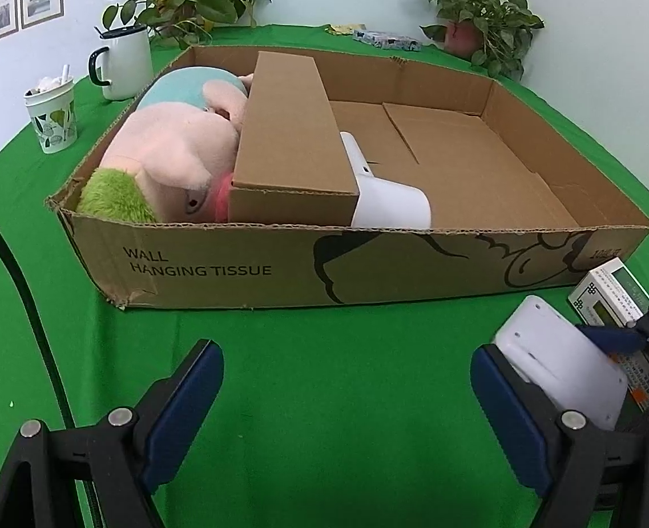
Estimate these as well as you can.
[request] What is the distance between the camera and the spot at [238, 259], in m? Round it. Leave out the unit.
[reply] 0.17
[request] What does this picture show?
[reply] Two dark gripper arms with blue pads are over a green-covered table, with a shallow cardboard box holding a plush toy and a white object, and cups and potted plants behind it.
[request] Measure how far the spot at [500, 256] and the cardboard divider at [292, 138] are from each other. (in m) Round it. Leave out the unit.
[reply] 0.15
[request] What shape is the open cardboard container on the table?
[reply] It is a shallow rectangular tray.
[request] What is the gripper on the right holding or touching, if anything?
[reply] A white object with rounded corners.
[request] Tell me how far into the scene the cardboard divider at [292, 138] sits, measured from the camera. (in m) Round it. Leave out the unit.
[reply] 0.19
